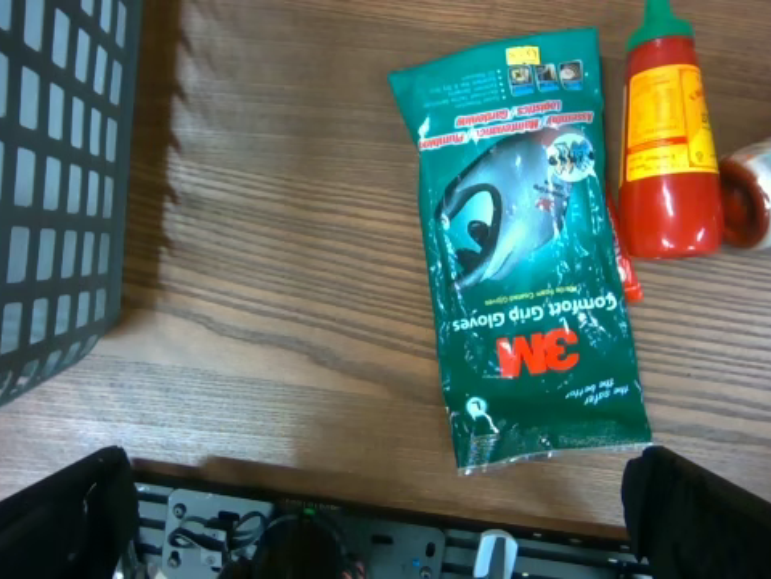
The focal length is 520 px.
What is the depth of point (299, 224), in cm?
38.2
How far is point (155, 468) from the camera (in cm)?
39.4
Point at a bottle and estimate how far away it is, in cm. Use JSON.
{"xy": [670, 203], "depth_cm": 32.4}
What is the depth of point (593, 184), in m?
0.345
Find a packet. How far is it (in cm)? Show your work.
Location: (500, 103)
Opposite edges: (491, 43), (554, 450)
Apparent span = sqrt((554 - 491)^2 + (450 - 43)^2) = 412 px
Actual span ≈ 28.2 cm
Depth = focal length * actual span / apparent span = 520 * 28.2 / 412 = 35.6 cm
